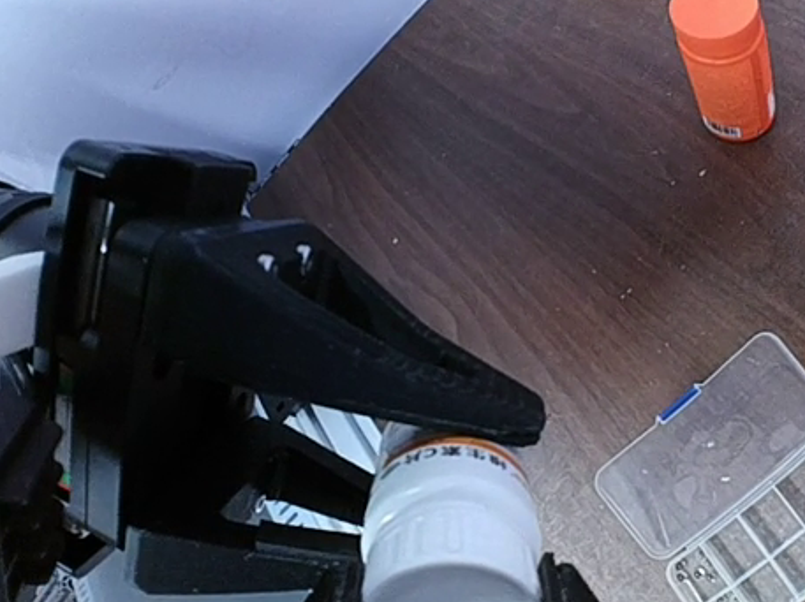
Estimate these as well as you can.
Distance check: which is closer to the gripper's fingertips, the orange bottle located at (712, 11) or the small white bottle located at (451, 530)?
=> the small white bottle
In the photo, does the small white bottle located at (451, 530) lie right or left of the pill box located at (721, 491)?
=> left
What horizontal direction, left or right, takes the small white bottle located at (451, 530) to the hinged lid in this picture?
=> right
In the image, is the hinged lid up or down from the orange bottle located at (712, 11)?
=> down
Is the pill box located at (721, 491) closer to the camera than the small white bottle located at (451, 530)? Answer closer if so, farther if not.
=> farther
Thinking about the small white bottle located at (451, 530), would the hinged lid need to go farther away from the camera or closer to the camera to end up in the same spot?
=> closer
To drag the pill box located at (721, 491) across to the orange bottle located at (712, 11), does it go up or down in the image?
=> up
